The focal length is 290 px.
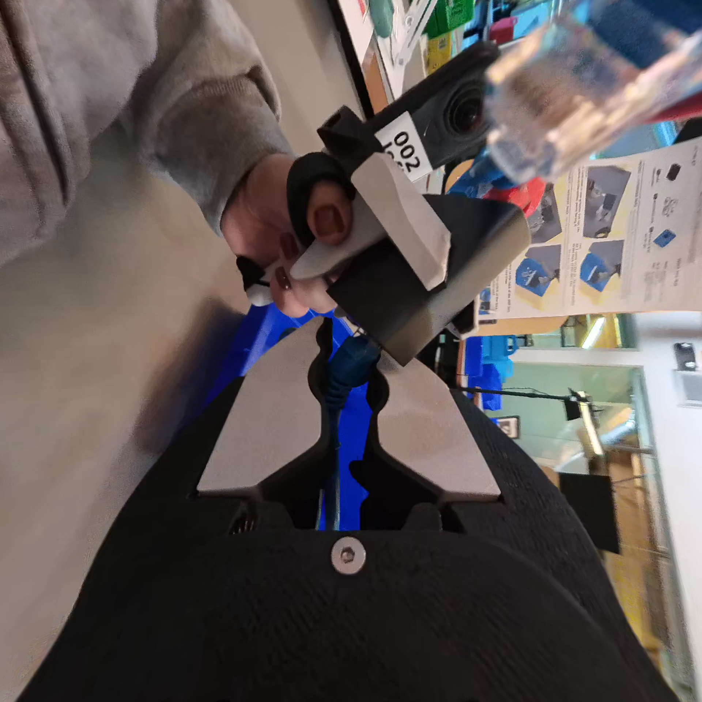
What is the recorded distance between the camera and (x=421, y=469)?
0.224 ft

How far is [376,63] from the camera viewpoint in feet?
1.664

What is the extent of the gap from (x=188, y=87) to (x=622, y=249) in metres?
0.721

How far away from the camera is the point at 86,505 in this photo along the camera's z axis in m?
0.203

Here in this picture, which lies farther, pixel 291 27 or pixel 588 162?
pixel 588 162

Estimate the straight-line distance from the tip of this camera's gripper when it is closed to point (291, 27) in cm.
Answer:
47.7

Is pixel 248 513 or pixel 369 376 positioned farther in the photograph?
pixel 369 376

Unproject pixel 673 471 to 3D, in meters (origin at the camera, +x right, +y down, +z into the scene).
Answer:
(3.128, 1.172, 2.855)

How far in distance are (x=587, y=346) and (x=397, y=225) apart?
494.0 cm

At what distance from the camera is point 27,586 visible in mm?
178

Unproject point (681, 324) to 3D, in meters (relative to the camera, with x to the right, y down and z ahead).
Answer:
(3.691, -0.296, 3.291)

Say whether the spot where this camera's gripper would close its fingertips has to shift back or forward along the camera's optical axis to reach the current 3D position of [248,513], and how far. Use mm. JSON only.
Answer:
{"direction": "back", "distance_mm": 83}

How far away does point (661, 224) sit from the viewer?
1.724 ft

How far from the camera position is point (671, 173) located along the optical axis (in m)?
0.506

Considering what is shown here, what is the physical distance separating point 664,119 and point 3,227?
180 millimetres

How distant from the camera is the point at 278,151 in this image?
17.5 centimetres

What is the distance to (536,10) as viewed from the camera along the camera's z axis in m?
3.914

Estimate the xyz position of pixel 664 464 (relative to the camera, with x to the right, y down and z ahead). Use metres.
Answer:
(3.091, 1.123, 2.904)

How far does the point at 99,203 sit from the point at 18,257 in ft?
0.202

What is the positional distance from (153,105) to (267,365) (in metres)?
0.184

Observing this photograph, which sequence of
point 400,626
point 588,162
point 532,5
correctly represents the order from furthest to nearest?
point 532,5
point 588,162
point 400,626

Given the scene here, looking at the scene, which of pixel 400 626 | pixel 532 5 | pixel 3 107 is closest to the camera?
pixel 400 626

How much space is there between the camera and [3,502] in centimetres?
16.8

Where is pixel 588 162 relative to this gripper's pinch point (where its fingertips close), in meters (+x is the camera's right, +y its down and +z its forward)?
(0.434, -0.336, 0.391)

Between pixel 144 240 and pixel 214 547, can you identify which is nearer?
pixel 214 547

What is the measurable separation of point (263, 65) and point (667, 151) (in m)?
0.695

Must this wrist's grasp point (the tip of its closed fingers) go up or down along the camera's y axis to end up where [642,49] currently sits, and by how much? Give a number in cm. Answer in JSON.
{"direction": "up", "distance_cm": 4.8}
